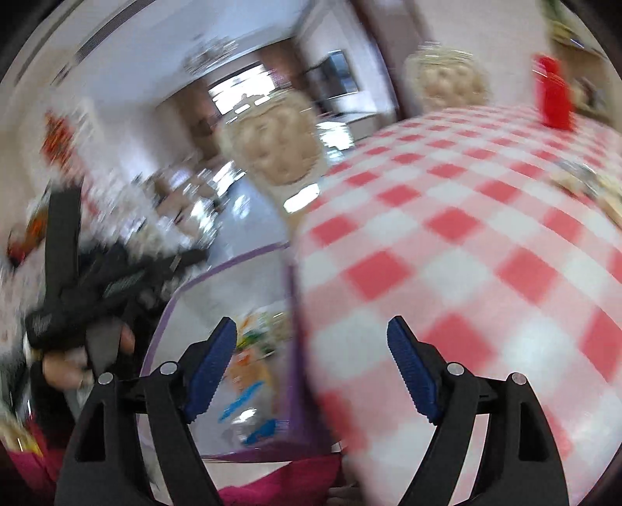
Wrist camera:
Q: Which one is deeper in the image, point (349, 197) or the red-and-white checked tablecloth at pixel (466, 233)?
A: Point (349, 197).
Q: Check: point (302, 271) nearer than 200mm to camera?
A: No.
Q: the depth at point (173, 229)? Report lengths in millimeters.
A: 1706mm.
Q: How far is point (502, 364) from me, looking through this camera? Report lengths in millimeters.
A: 119mm.
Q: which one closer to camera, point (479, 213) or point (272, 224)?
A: Point (479, 213).
